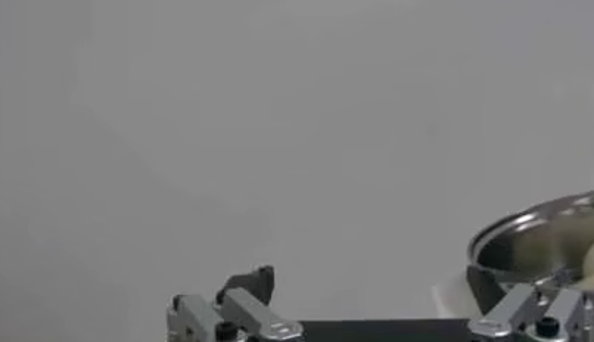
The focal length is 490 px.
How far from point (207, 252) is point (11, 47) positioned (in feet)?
1.20

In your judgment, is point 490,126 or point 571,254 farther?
point 490,126

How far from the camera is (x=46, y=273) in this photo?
26.98 inches

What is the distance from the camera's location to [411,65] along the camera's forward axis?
64.0cm

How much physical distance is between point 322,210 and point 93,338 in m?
0.36

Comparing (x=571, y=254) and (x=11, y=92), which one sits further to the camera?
(x=11, y=92)

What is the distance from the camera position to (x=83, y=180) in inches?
26.46

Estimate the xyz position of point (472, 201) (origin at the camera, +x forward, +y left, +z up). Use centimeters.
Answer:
(65.5, -24.5, -4.2)

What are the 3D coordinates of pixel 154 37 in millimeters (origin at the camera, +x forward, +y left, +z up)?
(651, 185, 175)

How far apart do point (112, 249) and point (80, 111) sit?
0.618 feet

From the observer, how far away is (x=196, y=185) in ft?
2.19

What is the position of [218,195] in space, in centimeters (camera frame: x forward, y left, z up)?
(66.8, 10.3, -3.2)

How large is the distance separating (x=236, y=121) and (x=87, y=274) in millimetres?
288

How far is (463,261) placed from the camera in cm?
66.3

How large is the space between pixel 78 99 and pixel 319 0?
0.34 m

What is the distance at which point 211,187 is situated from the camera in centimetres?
66.7

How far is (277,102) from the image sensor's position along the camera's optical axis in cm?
65.2

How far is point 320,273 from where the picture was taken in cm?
67.3

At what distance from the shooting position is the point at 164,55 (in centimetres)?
65.3

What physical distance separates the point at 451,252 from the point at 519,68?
0.27m
